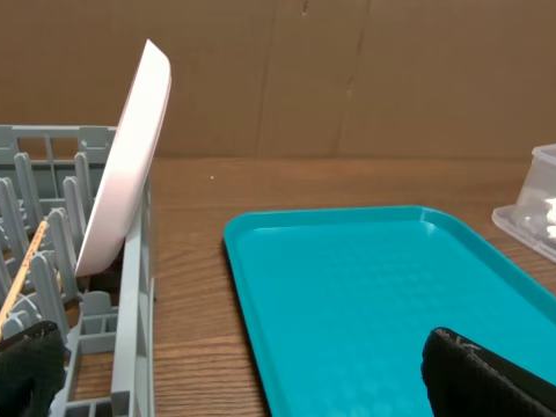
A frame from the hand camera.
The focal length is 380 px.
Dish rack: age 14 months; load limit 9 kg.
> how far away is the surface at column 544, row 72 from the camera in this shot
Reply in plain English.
In camera coordinates, the surface at column 544, row 72 has a depth of 0.701m.
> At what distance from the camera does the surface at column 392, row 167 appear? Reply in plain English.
The surface at column 392, row 167 is at a depth of 0.667m.
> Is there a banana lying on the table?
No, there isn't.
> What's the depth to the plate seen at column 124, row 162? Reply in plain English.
By my estimate, the plate seen at column 124, row 162 is 0.205m from the camera.
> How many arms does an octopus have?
Eight
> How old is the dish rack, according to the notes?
The dish rack is 14 months old.
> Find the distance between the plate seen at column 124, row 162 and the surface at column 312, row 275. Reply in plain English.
The plate seen at column 124, row 162 and the surface at column 312, row 275 are 0.236m apart.
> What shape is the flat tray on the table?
Rectangular with rounded corners
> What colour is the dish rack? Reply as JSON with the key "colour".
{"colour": "grey"}
